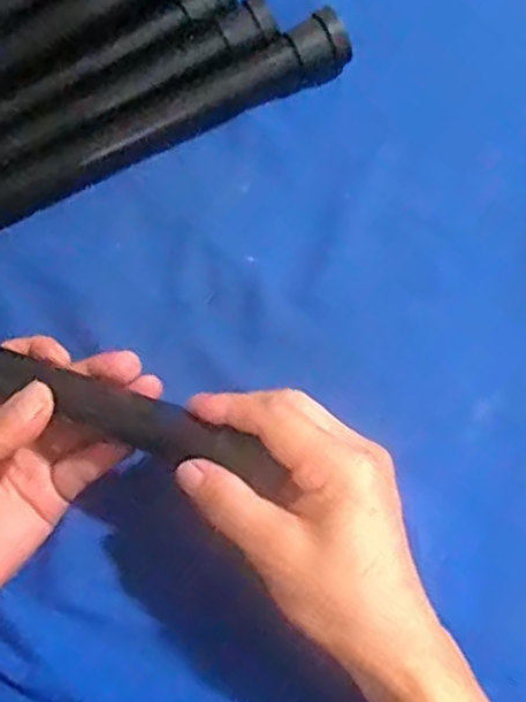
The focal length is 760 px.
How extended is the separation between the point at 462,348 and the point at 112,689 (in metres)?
0.26

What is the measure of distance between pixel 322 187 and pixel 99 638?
0.924ft

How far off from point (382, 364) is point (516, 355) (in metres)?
0.07

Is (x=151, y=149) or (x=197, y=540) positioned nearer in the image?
(x=197, y=540)

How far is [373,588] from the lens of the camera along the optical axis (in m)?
0.32

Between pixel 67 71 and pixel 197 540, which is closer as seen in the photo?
pixel 197 540

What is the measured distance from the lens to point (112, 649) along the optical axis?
0.41m

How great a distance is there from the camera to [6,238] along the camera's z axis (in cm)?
46.6

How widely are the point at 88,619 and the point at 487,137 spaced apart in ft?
1.18

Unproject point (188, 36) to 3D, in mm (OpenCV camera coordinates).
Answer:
(-45, -196, 476)

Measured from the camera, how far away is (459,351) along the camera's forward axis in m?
0.42

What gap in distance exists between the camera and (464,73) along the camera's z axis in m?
0.48

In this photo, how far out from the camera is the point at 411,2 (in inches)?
19.52

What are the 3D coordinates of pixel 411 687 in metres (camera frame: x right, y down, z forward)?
(0.062, 0.139, 0.313)

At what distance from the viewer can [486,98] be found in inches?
18.39

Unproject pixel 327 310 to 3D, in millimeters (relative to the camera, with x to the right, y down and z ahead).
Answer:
(37, -23, 428)

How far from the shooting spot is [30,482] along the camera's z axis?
39.1cm

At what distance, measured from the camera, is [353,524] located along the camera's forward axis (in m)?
0.32

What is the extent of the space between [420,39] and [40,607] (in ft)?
1.34

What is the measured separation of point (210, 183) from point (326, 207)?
7.3cm

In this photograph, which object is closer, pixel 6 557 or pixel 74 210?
pixel 6 557
